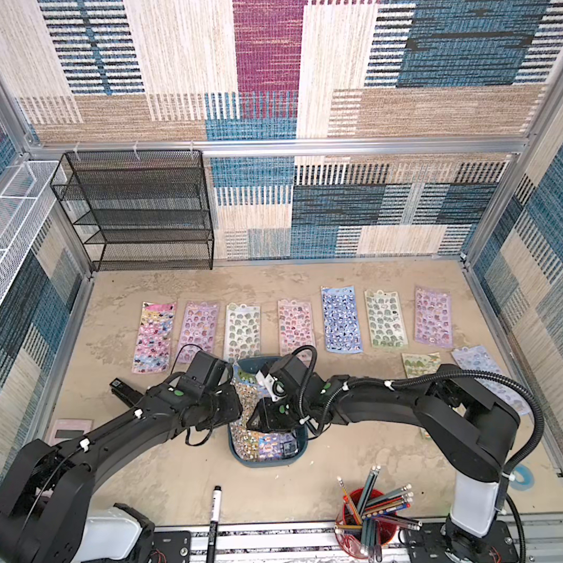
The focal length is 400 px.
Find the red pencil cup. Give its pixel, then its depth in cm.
(367, 521), 72.4 cm
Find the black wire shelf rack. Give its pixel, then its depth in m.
(126, 210), 1.121 m
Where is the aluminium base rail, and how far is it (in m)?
(310, 555), 0.751 m
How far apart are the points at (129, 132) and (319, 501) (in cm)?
91.6
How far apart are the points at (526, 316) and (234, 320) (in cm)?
75.2
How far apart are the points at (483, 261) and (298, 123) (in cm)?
71.0
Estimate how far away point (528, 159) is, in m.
0.979
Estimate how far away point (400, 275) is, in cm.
120.2
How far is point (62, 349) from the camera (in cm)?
110.0
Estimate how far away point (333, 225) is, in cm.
118.2
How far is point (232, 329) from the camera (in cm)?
106.7
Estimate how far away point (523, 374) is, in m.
1.031
